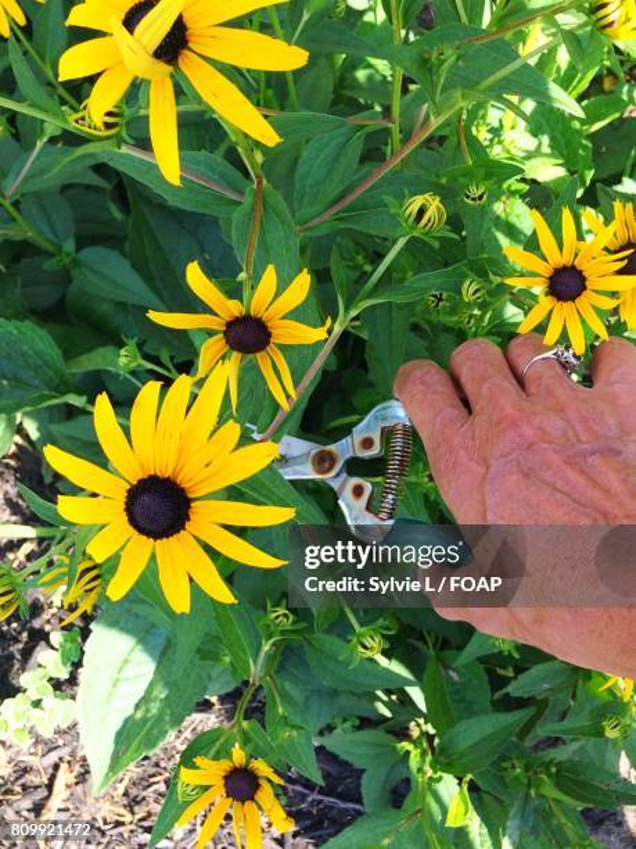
### I'd like the real length of the silver ring @ (560,358), please.
approximately 2.3 cm

### the yellow flower @ (169,491) vs the green leaf @ (142,681), which is further away
the green leaf

### From this photo, how wide is the yellow petal @ (247,49)?
approximately 1.2 cm

### How far should the jaws open to grab the yellow flower @ (169,491)?
approximately 7.6 cm

### For this photo, is the yellow petal @ (247,49) or the silver ring @ (560,358) closer to the camera?
the yellow petal

### Am I right that the green leaf @ (142,681) is wider than 3 cm? Write 1 for yes and 0 for no.
1

